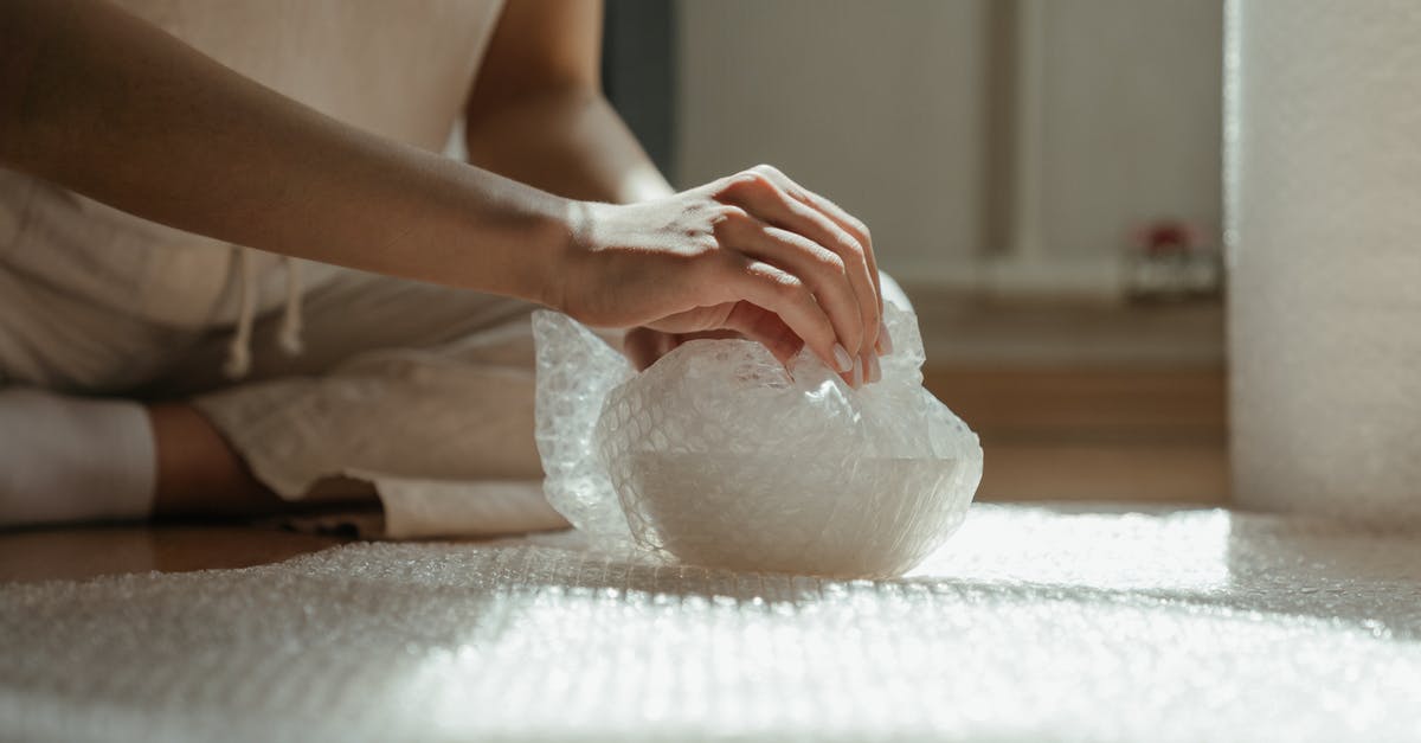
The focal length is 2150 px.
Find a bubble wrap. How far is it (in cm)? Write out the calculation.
Location: (751, 454)
Edge pixels: (538, 424), (976, 484)
Size in the image = sqrt((976 - 538)^2 + (484 - 424)^2) = 442 px
True size ≈ 21.0 cm
Depth = focal length * true size / size in the image = 2150 * 21.0 / 442 = 102.1 cm
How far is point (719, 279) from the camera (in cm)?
99.0
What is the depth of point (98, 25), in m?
0.976
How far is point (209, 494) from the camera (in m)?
1.330
